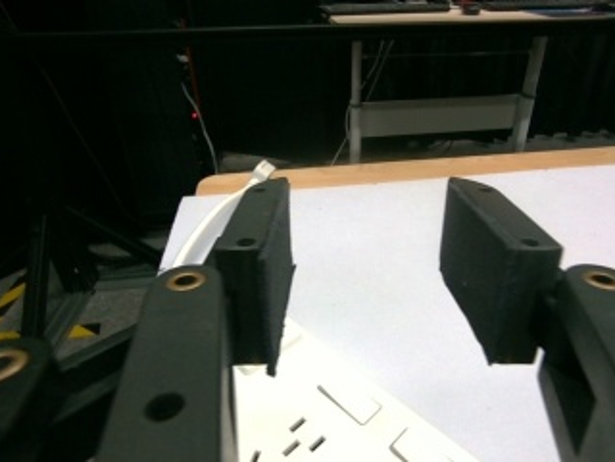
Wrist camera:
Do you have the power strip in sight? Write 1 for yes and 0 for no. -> 1
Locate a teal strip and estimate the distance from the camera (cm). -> no teal strip in this image
